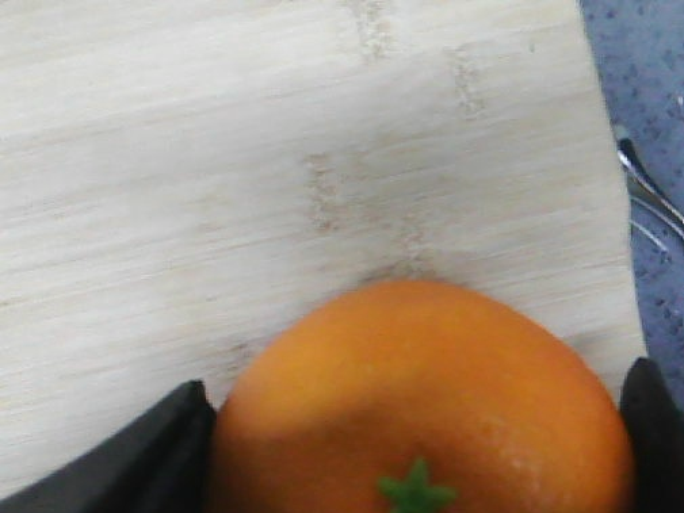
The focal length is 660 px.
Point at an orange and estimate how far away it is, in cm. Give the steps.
Position in the image: (408, 379)
Opposite edges: (211, 464), (631, 464)
Size in pixels = 631 - 211 = 420 px
Actual size ≈ 6.5 cm
Distance from the camera = focal length · actual size / size in pixels = 660 · 6.5 / 420 = 10.2 cm
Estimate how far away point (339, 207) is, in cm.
15.4
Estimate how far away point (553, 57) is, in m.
0.160
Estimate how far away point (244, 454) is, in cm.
9.9
